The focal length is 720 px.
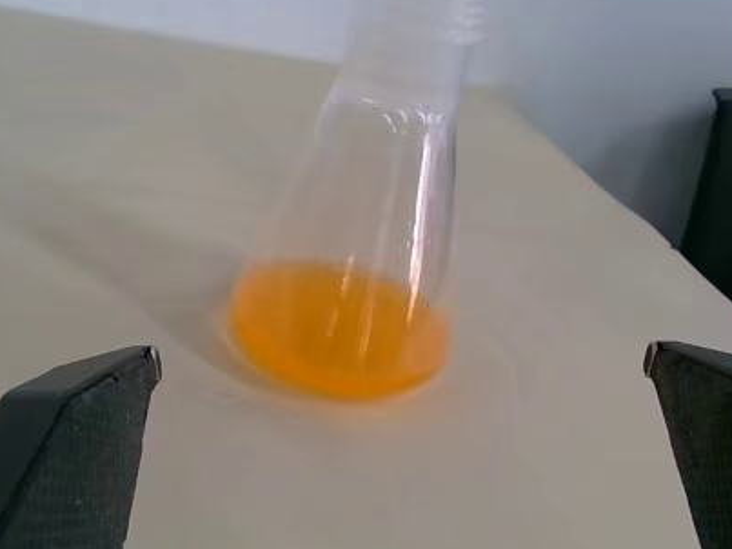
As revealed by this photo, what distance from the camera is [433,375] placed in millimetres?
332

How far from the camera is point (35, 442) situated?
6.6 cm

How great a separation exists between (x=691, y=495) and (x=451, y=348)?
0.264 m

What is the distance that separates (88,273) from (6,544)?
1.010 ft

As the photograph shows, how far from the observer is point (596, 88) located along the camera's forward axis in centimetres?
90.0

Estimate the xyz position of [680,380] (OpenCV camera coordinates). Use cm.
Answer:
(4.2, 1.4, 9.4)

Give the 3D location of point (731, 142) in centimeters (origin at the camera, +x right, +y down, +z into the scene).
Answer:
(44.4, -16.0, 88.3)

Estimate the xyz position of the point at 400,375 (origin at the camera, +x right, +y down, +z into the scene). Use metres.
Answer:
(0.015, 0.044, 0.312)

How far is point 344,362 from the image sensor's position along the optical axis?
306 mm

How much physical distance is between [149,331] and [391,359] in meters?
0.108

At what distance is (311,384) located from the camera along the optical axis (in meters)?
0.302

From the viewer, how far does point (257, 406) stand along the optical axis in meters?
0.293

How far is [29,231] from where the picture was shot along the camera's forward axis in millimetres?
369

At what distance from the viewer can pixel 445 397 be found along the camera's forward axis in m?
0.320

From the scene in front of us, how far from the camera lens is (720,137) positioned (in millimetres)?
886
